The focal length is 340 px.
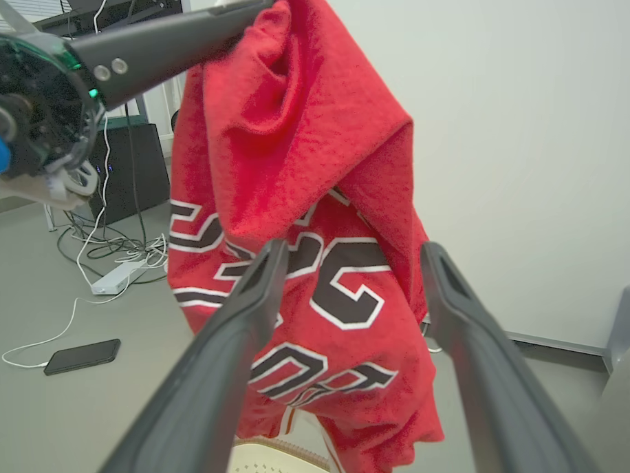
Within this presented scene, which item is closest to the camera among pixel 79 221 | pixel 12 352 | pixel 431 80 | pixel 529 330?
pixel 431 80

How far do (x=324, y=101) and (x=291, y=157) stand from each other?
0.076 feet

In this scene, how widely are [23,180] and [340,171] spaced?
0.099m

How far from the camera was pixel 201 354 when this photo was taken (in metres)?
0.071

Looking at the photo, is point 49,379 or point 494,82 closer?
point 494,82

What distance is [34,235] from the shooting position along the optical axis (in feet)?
6.031

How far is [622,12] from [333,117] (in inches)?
24.69

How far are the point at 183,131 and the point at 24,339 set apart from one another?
1.238 m

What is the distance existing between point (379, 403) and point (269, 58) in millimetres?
156

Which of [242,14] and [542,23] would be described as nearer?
[242,14]

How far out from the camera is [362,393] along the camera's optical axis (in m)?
0.157

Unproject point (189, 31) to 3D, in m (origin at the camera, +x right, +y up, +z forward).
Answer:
(-0.042, 0.069, 0.116)

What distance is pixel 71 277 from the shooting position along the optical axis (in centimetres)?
137.3

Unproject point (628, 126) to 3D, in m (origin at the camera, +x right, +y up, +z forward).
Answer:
(0.512, 0.182, 0.480)

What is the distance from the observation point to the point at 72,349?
3.171 ft

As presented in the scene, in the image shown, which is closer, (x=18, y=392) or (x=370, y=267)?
(x=370, y=267)

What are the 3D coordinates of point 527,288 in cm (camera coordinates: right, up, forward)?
(44.6, -11.0, 65.9)

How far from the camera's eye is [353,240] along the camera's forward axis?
148mm

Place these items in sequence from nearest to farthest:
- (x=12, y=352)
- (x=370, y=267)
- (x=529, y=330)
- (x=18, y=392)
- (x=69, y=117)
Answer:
(x=69, y=117)
(x=370, y=267)
(x=529, y=330)
(x=18, y=392)
(x=12, y=352)

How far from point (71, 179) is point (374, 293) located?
11.9cm

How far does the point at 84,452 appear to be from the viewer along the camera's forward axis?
67.1cm

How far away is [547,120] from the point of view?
534mm

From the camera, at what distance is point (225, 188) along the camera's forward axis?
119 millimetres
